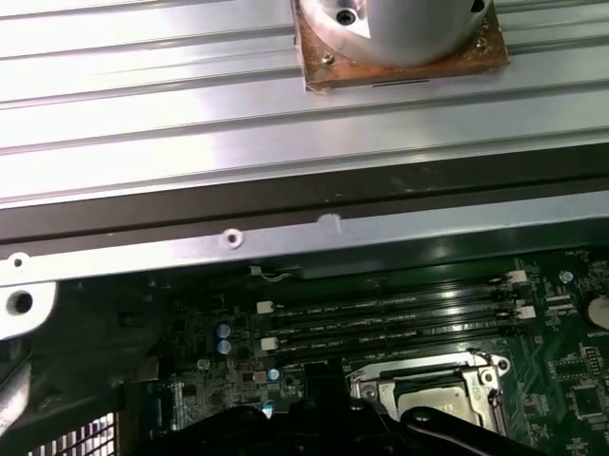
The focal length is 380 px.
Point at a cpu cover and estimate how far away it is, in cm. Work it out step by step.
Location: (418, 365)
Endpoints: (351, 371), (501, 394)
Apparent span = √((501 - 351)² + (394 - 371)²) = 152 px
Physical span ≈ 8.6 cm
Depth = focal length · physical span / apparent span = 380 · 8.6 / 152 = 21.5 cm
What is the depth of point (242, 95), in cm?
28.7
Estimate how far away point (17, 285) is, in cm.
8.7
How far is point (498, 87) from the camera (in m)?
0.289
